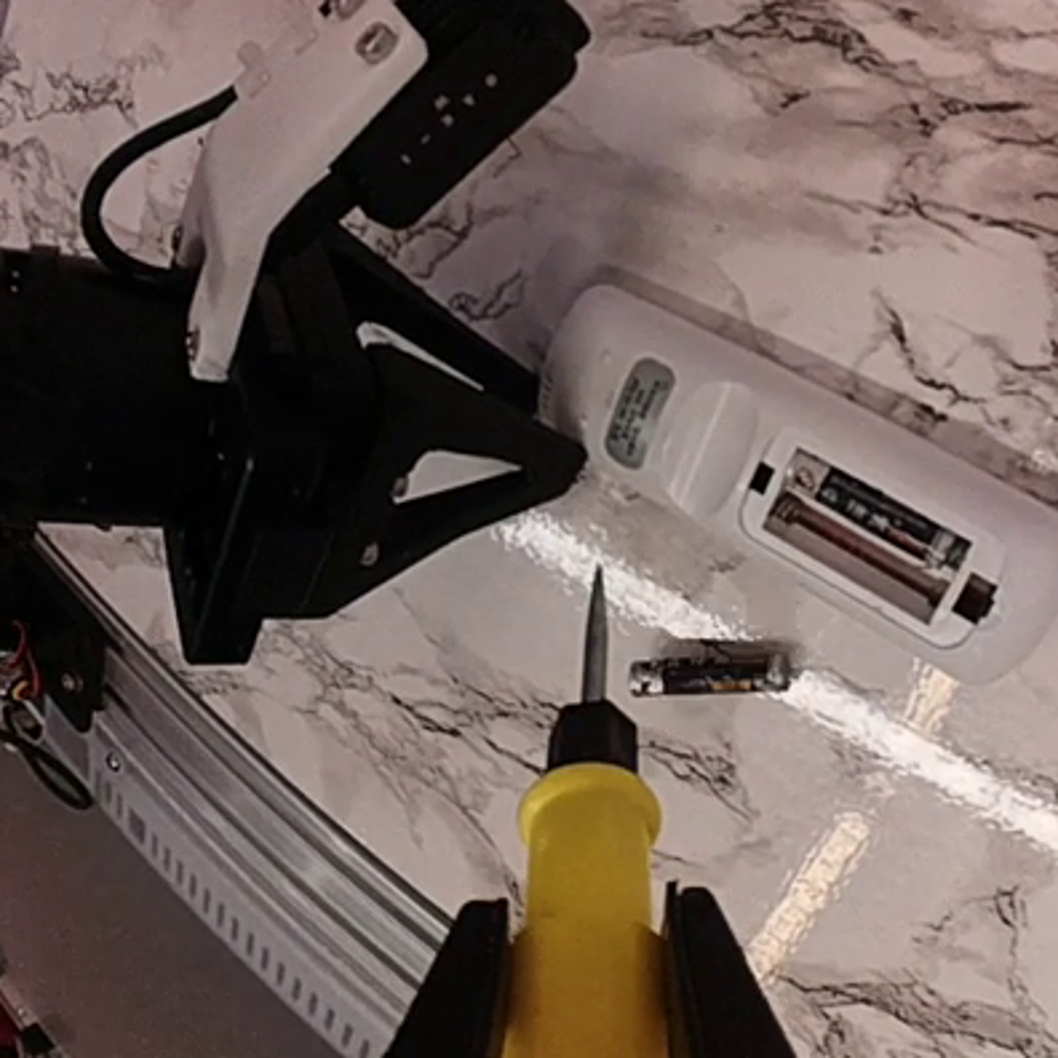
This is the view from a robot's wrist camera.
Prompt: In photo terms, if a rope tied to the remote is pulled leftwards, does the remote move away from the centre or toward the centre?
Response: toward the centre

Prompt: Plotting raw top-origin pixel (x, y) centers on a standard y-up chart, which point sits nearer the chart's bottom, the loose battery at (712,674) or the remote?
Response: the remote

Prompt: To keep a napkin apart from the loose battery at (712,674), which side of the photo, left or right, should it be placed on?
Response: left

